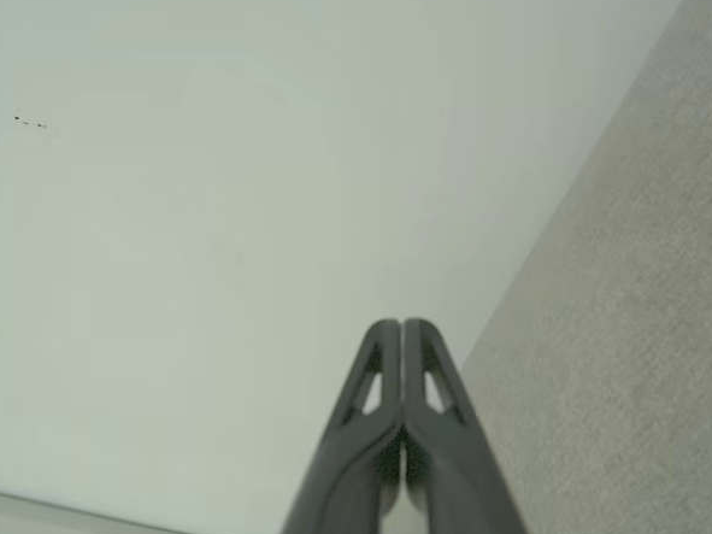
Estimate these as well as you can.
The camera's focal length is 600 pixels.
From the surface at [454, 110], how far is the surface at [390, 159]? No need to be exact.
3 inches
From the surface at [240, 262], how far is the surface at [287, 359]? No need to be exact.
6 inches
From the surface at [217, 423], how far is the surface at [158, 524]? No need to be exact.
13 inches
How far away does the surface at [109, 212] sit from the point where this was shot? No need to be exact.
29 inches
Camera distance of the surface at [454, 110]? No need to be exact.
24 inches
If you measured from the camera, how much farther would the surface at [287, 359] be than the surface at [390, 159]? No need to be exact.
7 inches
